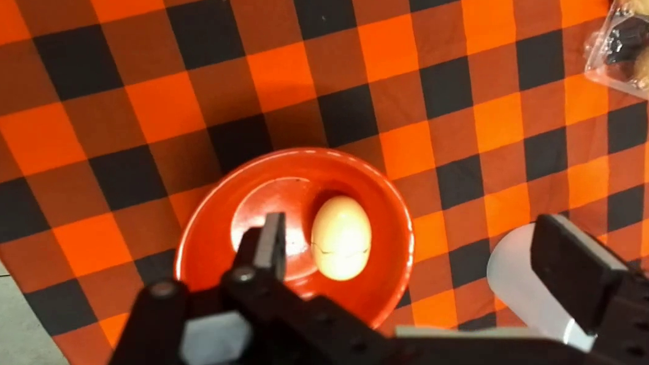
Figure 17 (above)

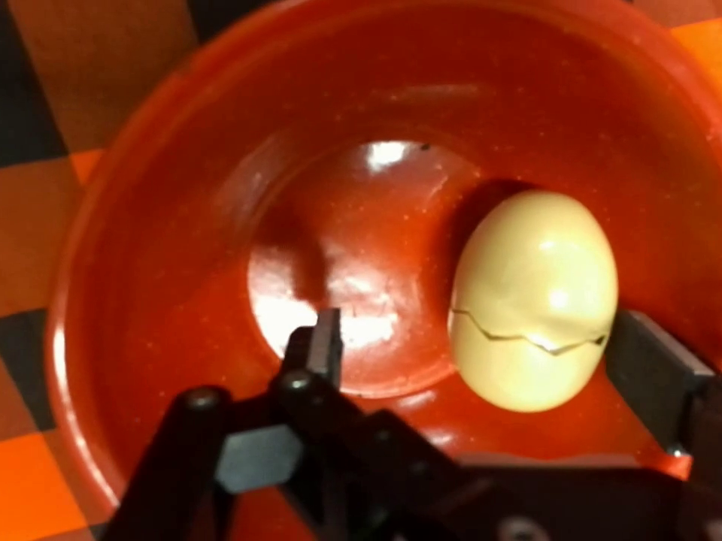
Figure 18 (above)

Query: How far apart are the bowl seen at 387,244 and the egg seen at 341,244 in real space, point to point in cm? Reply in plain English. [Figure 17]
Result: The direct distance between the bowl seen at 387,244 and the egg seen at 341,244 works out to 4.0 cm.
